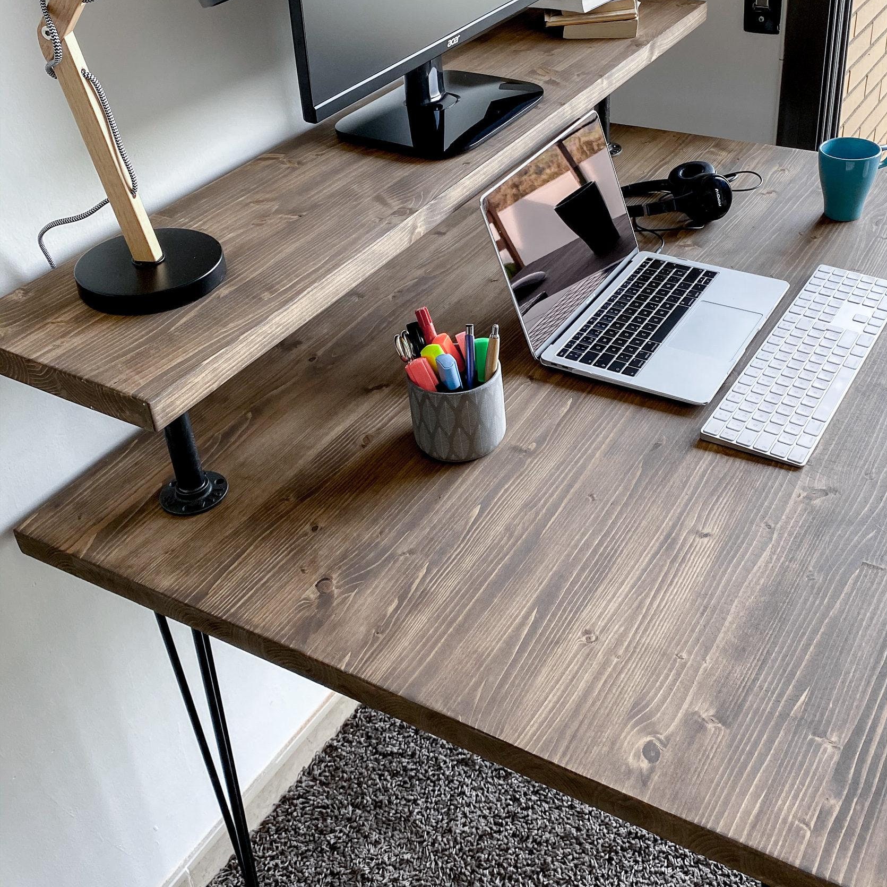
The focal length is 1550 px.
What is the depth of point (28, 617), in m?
1.539
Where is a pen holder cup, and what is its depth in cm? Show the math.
Position in the image: (459, 420)
Edges: (412, 429), (505, 411)
Size in the image = √((505 - 412)² + (429 - 411)²) = 95 px
True size ≈ 9.1 cm
Depth = focal length × true size / size in the image = 1550 × 9.1 / 95 = 148.5 cm
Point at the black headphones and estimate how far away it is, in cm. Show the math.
Position in the image: (685, 194)
Edges: (624, 196), (732, 189)
Size in the image = √((732 - 624)² + (196 - 189)²) = 108 px
True size ≈ 13.1 cm
Depth = focal length × true size / size in the image = 1550 × 13.1 / 108 = 188.0 cm
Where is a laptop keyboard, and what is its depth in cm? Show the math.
Position in the image: (637, 316)
Edges: (582, 363), (698, 267)
Size in the image = √((698 - 582)² + (363 - 267)²) = 151 px
True size ≈ 16.4 cm
Depth = focal length × true size / size in the image = 1550 × 16.4 / 151 = 168.3 cm
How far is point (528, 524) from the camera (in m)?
1.443
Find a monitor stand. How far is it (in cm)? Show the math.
Position in the image: (438, 111)
Edges: (336, 130), (542, 91)
Size in the image = √((542 - 336)² + (130 - 91)²) = 210 px
True size ≈ 23.1 cm
Depth = focal length × true size / size in the image = 1550 × 23.1 / 210 = 170.5 cm
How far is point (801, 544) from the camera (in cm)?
141.7
